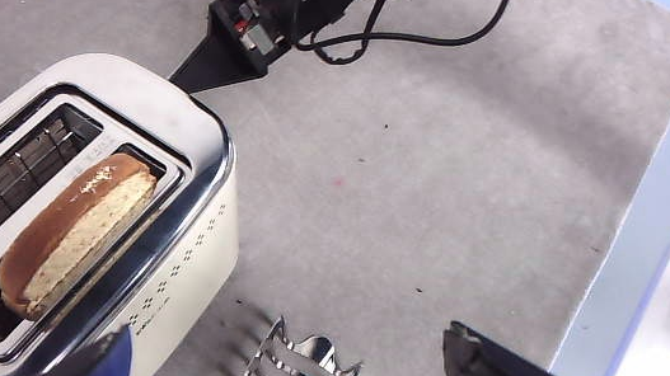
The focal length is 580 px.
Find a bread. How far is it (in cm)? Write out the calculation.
Position in the image: (71, 231)
Edges: (5, 304), (137, 161)
Span in pixels = √((137 − 5)² + (304 − 161)²) = 195 px
Real span ≈ 10.4 cm
Depth = focal length × real span / span in pixels = 580 × 10.4 / 195 = 30.9 cm
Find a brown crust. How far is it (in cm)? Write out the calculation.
Position in the image: (41, 238)
Edges: (3, 297), (126, 155)
Span in pixels = √((126 − 3)² + (297 − 155)²) = 188 px
Real span ≈ 10.1 cm
Depth = focal length × real span / span in pixels = 580 × 10.1 / 188 = 31.2 cm
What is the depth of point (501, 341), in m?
0.51
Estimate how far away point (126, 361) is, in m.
0.13
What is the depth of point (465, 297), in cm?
53.2
